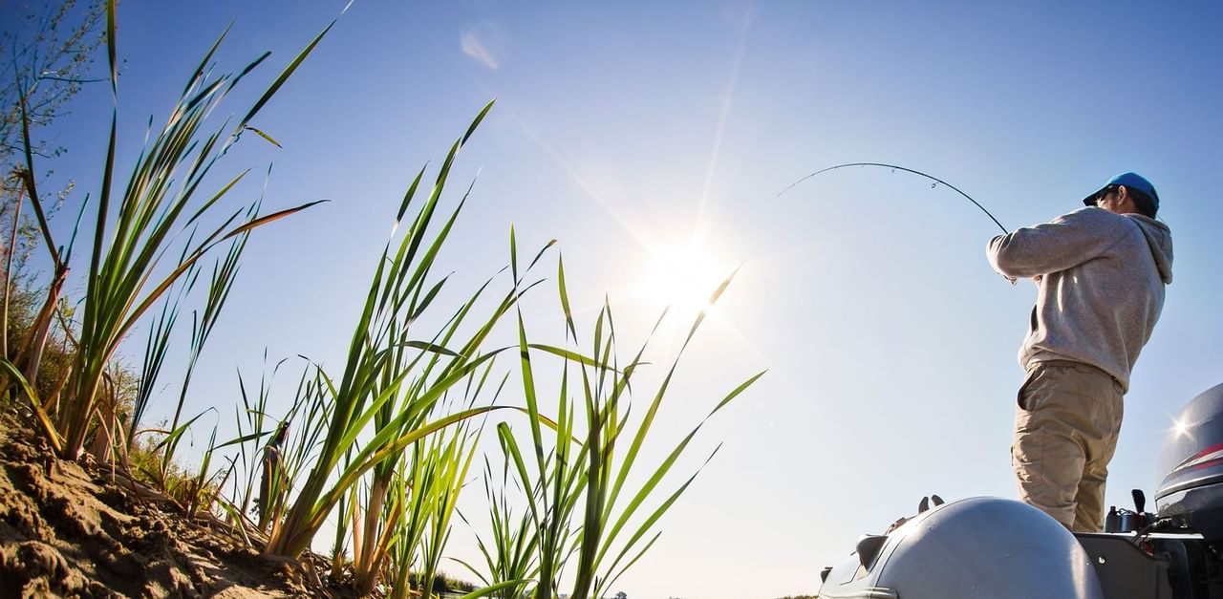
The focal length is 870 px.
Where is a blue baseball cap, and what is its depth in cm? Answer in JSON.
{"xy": [1131, 184], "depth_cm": 381.5}
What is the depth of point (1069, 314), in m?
3.455
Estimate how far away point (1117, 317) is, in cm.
340.5
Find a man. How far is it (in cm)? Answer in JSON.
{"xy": [1083, 341], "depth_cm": 334.9}
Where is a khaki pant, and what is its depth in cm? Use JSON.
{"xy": [1066, 440], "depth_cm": 326.1}
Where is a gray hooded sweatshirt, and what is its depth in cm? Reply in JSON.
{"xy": [1088, 285], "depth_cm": 347.0}
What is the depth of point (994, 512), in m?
2.489
